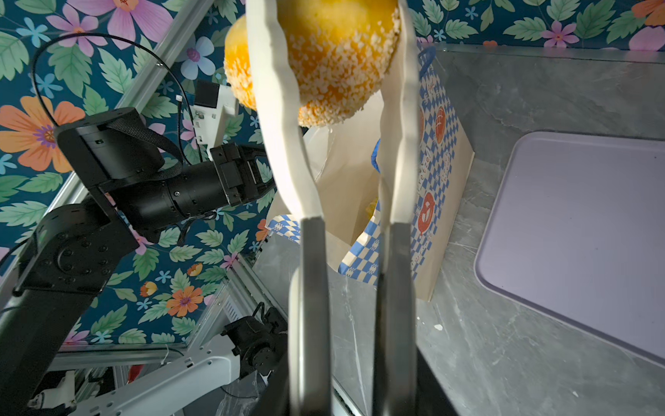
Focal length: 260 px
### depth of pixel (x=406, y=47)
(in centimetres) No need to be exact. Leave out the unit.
9

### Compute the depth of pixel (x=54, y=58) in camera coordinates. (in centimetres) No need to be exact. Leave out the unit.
44

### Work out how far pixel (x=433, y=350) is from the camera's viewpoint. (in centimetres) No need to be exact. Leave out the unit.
42

